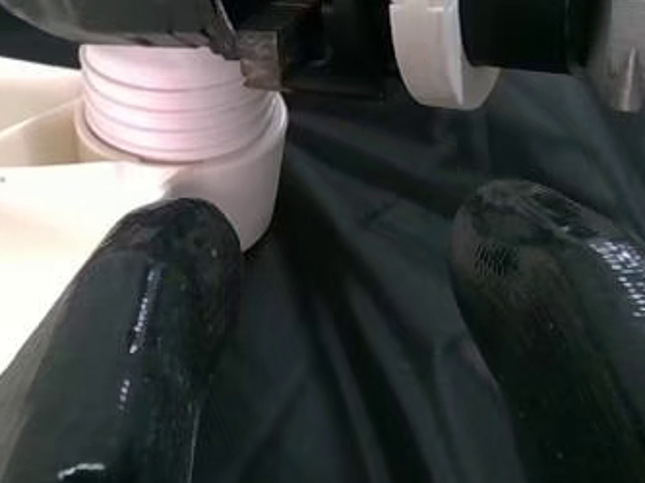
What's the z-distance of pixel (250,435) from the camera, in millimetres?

199

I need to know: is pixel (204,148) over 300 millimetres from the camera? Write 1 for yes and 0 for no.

0

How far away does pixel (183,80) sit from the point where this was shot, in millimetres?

174

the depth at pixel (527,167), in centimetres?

28

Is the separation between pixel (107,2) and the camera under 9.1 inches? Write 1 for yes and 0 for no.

1

